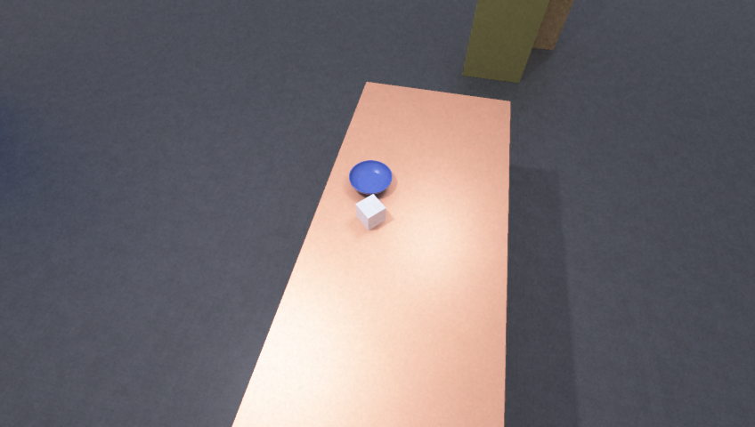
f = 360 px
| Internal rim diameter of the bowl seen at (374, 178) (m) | 0.127 m |
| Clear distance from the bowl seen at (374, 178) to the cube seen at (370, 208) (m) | 0.023 m |
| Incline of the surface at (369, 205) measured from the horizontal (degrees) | 0° |
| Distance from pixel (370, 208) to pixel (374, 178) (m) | 0.162 m |
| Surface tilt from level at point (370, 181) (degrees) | 0° |
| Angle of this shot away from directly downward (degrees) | 35° |
